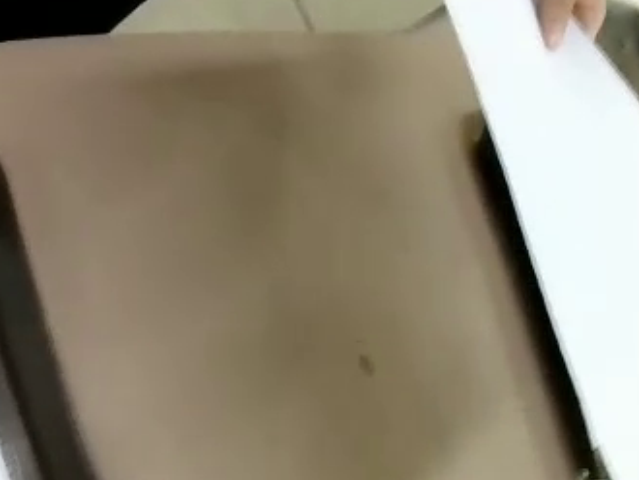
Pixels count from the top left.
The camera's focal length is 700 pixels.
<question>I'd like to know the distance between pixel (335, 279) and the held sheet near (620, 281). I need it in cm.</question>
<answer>I'd say 20 cm.</answer>
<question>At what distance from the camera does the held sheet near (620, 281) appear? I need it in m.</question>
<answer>0.31 m from the camera.</answer>
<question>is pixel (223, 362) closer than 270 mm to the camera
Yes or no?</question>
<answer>No.</answer>
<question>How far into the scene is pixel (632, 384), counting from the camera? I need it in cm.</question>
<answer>Estimated at 29 cm.</answer>
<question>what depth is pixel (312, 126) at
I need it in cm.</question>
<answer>About 49 cm from the camera.</answer>
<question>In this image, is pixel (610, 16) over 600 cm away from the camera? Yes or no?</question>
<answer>No.</answer>
